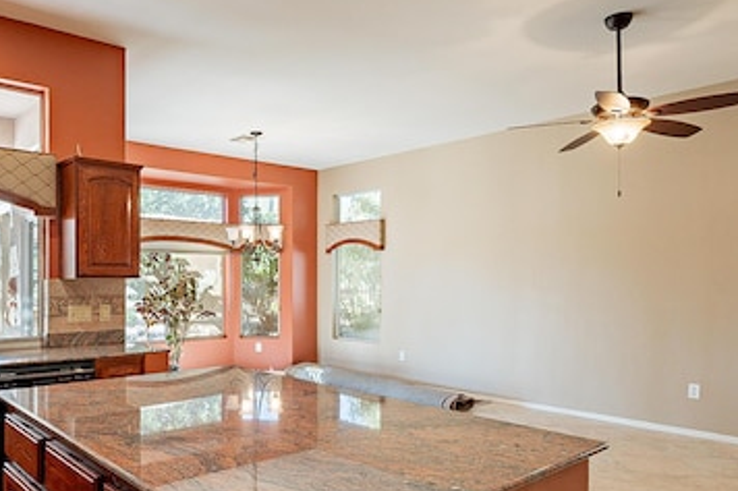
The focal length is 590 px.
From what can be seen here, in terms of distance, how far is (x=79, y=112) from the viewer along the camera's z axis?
143 inches

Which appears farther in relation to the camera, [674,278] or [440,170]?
[440,170]

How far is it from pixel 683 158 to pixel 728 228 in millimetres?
695

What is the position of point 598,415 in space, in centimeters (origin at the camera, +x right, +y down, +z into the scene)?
(212, 165, 598)

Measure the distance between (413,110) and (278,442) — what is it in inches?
188

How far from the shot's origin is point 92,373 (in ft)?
10.2

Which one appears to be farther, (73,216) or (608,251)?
(608,251)

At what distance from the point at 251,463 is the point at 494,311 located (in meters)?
5.69

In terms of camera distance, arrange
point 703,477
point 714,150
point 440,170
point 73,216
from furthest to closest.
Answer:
1. point 440,170
2. point 714,150
3. point 703,477
4. point 73,216

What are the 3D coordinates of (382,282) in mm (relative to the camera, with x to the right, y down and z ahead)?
(116, 511, 7870)

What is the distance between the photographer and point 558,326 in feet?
20.5

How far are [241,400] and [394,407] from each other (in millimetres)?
530

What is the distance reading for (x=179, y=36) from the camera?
3812mm

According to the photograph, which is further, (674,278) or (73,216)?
(674,278)

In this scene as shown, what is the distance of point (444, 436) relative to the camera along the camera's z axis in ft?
5.47

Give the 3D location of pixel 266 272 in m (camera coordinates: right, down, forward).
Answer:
(-1.50, 0.39, 8.19)

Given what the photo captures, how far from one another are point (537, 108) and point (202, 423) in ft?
16.9

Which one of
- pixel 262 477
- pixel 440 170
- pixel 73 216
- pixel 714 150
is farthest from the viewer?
pixel 440 170

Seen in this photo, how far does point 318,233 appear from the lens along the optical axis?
856cm

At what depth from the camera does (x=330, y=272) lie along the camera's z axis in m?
8.43

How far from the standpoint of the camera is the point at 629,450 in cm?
491

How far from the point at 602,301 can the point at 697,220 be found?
103 centimetres

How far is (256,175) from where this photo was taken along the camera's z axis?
25.5 feet
